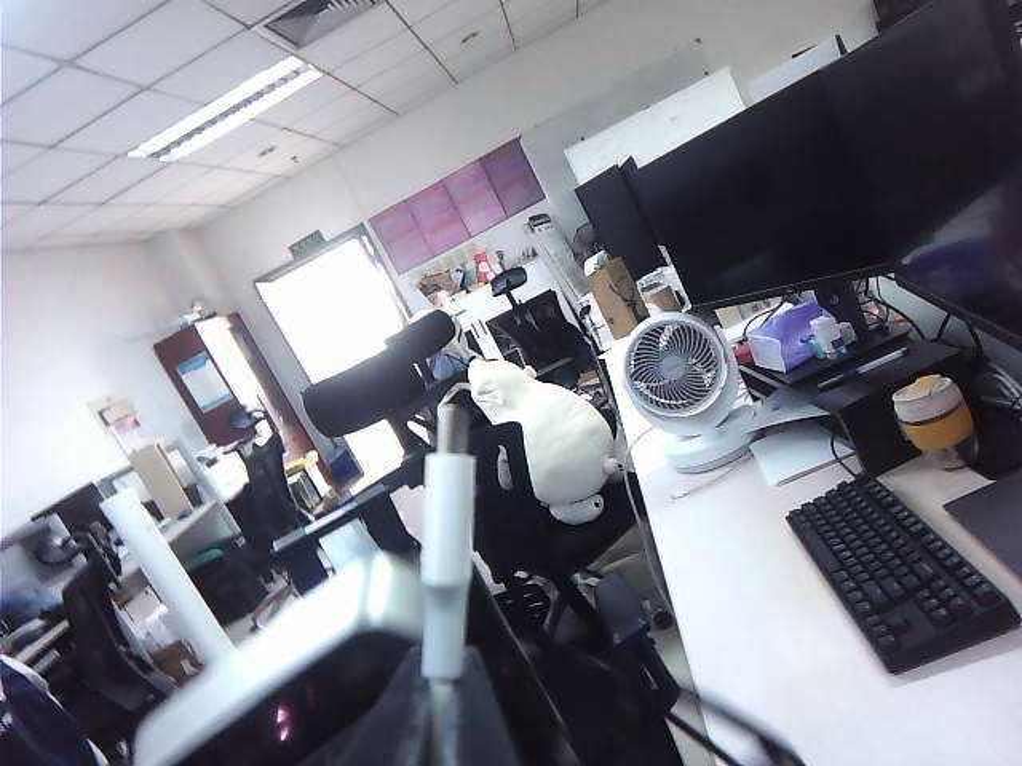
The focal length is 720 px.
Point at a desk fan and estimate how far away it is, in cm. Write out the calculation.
Pixel: (679, 363)
Edge pixels: (653, 318), (726, 464)
Span in pixels = √((726 - 653)² + (464 - 318)²) = 163 px
True span ≈ 31.9 cm
Depth = focal length × true span / span in pixels = 720 × 31.9 / 163 = 140.9 cm
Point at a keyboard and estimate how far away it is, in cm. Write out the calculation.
Pixel: (917, 599)
Edge pixels: (845, 608), (945, 541)
Span in pixels = √((945 - 845)² + (608 - 541)²) = 120 px
True span ≈ 13.6 cm
Depth = focal length × true span / span in pixels = 720 × 13.6 / 120 = 81.6 cm
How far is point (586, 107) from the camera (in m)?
6.527
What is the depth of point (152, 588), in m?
3.504
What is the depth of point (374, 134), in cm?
670.5
